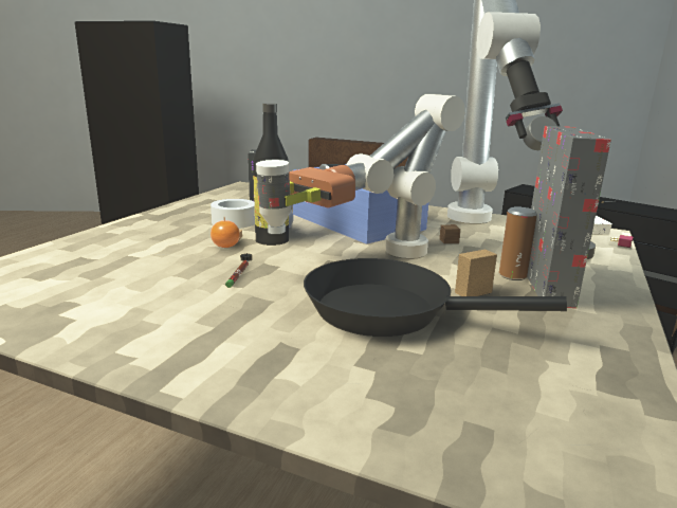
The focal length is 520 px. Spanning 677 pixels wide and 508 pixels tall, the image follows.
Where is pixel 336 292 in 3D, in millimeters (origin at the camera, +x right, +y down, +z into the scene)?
(-3, 68, 906)

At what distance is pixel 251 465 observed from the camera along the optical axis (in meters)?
1.590

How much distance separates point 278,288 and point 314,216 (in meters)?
0.421

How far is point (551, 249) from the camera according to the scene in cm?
86.0

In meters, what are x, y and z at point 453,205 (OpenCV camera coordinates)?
(0.309, -0.129, 1.387)

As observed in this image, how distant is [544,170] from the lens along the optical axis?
36.98 inches

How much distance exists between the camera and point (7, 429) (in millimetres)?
1715

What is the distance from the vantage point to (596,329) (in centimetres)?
80.9

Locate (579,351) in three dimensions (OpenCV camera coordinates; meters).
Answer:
(0.347, 0.141, 0.743)

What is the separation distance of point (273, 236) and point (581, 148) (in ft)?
2.084

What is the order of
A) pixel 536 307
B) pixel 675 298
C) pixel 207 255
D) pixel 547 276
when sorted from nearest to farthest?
pixel 536 307 < pixel 547 276 < pixel 207 255 < pixel 675 298

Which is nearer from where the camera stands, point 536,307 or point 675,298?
point 536,307

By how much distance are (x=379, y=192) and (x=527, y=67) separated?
0.378m

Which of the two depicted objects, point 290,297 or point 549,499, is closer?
point 549,499

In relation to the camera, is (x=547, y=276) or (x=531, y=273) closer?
(x=547, y=276)

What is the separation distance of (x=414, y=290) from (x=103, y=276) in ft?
1.875

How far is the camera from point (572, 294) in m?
0.872

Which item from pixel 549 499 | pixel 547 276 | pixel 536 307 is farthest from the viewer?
pixel 547 276

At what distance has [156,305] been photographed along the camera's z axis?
84.8 cm

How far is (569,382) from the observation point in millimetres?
668

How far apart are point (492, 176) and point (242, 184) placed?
0.820 metres

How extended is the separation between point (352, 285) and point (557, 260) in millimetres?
351

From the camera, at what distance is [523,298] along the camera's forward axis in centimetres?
75.8
